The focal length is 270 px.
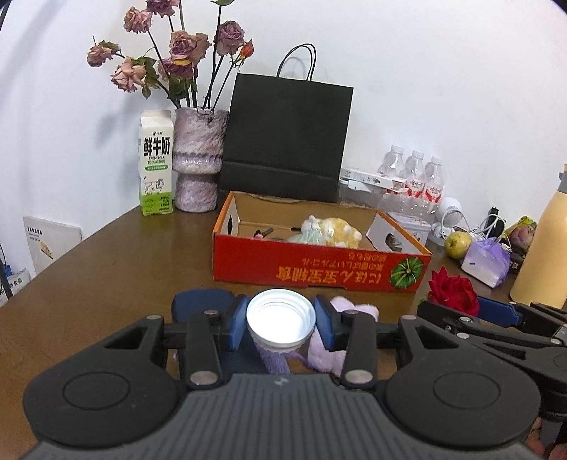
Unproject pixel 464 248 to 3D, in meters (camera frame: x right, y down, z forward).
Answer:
(0.420, 0.031, 0.506)

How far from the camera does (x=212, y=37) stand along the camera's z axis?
0.520 meters

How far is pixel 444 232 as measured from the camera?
63.4 centimetres

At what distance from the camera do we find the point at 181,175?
56.3cm

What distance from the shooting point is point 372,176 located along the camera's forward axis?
526 millimetres

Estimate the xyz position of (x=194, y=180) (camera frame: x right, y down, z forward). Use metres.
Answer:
(-0.195, -0.122, 0.560)

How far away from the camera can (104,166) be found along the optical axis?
661mm

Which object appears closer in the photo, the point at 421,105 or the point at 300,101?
the point at 300,101

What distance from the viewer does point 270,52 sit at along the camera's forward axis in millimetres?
540

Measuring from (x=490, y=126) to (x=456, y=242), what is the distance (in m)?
0.410

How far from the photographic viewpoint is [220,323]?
10.5 cm

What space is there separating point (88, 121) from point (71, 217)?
35.3 centimetres

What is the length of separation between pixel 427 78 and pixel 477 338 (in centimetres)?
70.3

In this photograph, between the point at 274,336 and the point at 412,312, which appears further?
the point at 412,312

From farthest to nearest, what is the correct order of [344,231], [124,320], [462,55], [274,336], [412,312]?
[462,55] → [344,231] → [412,312] → [124,320] → [274,336]

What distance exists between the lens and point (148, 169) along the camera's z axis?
1.637ft

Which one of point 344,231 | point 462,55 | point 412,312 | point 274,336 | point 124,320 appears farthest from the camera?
point 462,55

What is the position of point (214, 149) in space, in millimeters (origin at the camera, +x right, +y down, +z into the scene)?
(-146, -185, 539)

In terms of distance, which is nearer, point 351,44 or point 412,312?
point 412,312

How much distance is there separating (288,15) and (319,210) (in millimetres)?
511

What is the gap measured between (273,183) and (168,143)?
0.807 feet

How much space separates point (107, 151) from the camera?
64.3 cm

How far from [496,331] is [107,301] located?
0.371 m
